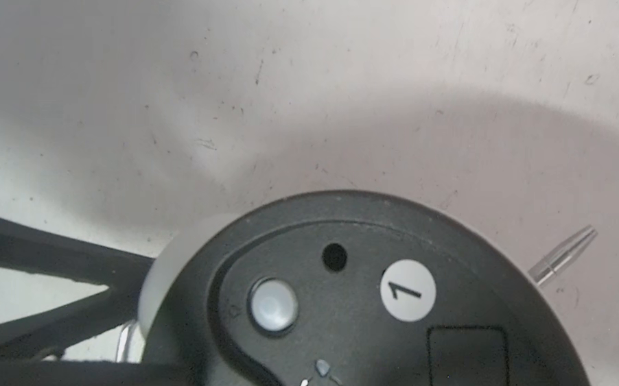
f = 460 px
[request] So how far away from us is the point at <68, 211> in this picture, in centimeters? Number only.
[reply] 21.7
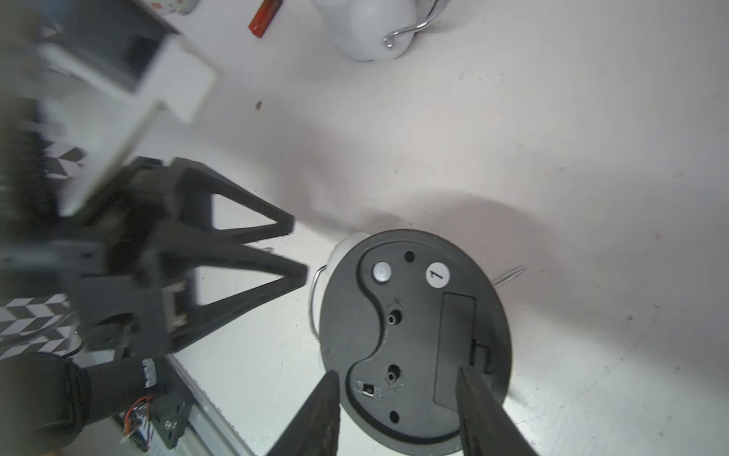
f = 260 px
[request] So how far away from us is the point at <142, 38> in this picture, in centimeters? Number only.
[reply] 11.2
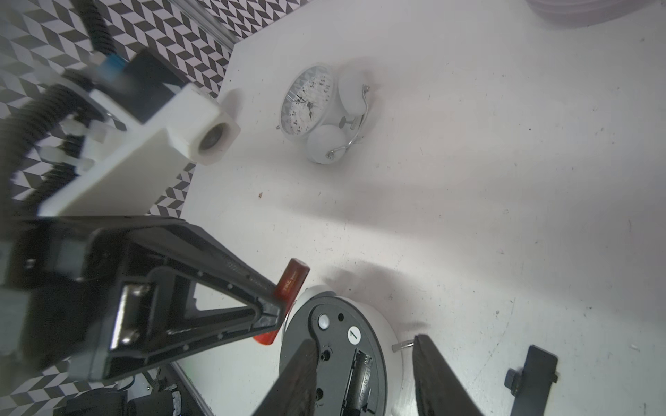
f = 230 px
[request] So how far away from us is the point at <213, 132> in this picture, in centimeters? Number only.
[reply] 13.4
